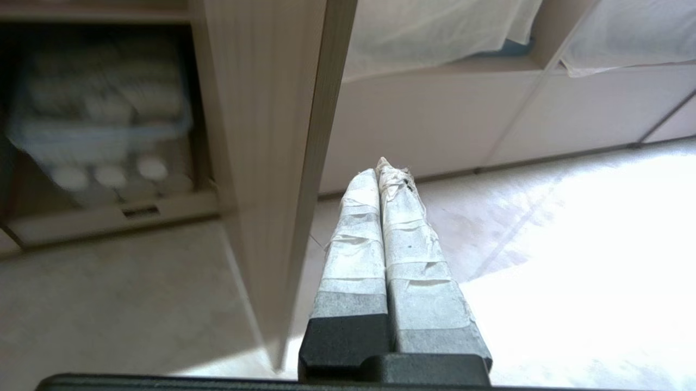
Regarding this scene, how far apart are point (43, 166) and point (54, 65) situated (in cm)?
24.5

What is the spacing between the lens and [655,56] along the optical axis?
1.062 meters

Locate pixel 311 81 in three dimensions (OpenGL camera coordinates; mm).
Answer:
(-20, 64, -192)

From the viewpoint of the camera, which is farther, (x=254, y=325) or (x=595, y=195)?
(x=595, y=195)

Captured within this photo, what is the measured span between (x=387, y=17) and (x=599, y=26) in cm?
59.3

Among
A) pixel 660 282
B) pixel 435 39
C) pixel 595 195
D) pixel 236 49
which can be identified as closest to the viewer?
pixel 236 49

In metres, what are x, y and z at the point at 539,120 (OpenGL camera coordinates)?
(0.617, 0.248, -1.125)

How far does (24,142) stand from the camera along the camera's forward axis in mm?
614

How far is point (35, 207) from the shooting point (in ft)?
2.530

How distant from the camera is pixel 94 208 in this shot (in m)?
0.774

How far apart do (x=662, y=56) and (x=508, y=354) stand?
3.394 ft

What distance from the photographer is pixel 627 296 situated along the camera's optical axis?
1.046 m

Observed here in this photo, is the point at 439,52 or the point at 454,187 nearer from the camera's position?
the point at 439,52

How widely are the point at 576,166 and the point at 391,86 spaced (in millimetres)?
1056

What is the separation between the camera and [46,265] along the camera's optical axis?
0.787 meters

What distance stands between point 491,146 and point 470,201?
19.3cm

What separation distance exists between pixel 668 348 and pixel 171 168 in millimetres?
1380

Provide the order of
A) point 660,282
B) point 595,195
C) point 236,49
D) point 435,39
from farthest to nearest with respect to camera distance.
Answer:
point 595,195
point 660,282
point 435,39
point 236,49

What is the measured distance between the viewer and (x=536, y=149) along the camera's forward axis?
127.9 cm

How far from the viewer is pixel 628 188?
55.07 inches

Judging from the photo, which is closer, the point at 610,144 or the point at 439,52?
the point at 439,52

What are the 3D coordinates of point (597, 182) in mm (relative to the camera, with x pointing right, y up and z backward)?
(988, 59, -1380)

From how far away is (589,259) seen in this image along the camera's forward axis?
111.5 centimetres
